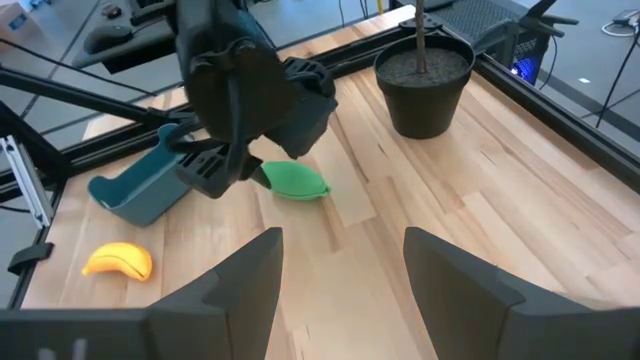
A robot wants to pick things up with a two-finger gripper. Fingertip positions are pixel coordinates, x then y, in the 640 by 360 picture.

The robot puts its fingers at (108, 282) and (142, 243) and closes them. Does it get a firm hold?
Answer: Yes

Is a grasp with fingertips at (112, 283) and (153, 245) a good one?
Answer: Yes

